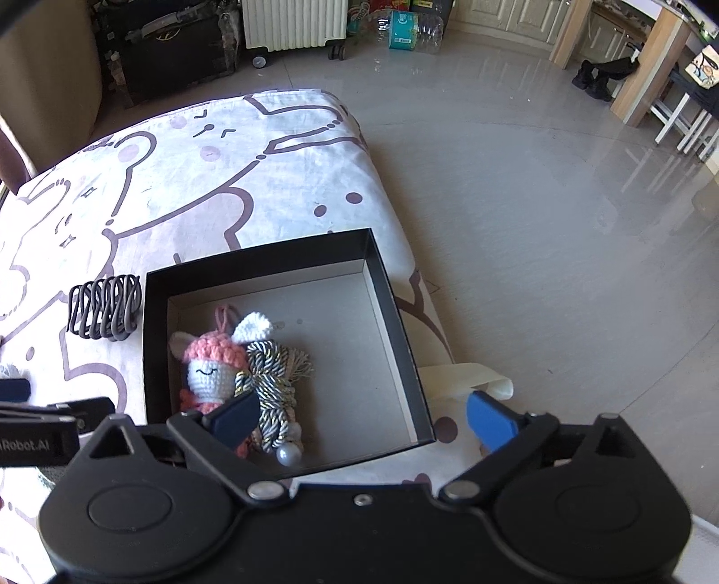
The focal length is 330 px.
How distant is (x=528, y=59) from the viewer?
120.5 centimetres

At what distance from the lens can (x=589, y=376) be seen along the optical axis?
1.630 ft

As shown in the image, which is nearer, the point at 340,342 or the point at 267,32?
the point at 340,342

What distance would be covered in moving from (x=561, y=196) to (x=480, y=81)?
590 mm

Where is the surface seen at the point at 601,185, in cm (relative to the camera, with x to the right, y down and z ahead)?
(68.7, -37.0, 75.2)

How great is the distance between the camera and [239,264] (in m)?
0.270

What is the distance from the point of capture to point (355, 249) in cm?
29.7

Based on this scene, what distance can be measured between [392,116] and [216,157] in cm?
53.5

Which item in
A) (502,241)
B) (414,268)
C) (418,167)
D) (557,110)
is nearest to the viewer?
(414,268)

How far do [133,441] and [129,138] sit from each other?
0.614 m

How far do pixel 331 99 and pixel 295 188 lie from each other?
0.809ft

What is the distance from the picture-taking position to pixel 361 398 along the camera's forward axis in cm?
28.4

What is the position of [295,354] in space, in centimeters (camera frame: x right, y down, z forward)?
(-6.1, 3.6, 28.3)

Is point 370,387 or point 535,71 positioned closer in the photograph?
point 370,387

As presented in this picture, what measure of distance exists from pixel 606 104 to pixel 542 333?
155.7cm

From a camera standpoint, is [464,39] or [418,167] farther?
[464,39]

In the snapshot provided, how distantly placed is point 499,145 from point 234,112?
64.9 centimetres

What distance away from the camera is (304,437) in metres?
0.263

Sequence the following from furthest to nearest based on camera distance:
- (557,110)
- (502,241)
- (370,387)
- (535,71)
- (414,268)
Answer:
(535,71) > (557,110) > (502,241) > (414,268) > (370,387)

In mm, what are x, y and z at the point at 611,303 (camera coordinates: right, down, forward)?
(518, -17, 571)

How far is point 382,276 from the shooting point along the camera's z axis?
263 millimetres

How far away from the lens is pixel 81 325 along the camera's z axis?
0.237m

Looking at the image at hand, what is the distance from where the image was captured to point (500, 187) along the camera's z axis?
0.674 meters
